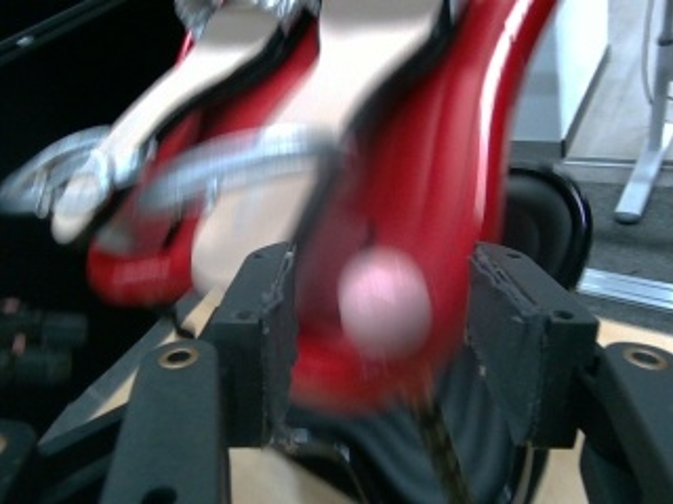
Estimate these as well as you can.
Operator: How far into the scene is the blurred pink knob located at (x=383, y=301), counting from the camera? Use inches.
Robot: 6.2
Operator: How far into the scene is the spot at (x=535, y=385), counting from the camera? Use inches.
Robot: 2.9
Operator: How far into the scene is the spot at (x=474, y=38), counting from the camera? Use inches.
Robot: 8.2
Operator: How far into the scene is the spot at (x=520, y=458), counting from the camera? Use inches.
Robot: 12.9
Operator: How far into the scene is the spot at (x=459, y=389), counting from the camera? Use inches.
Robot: 14.6
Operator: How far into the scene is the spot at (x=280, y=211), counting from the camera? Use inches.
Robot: 7.7
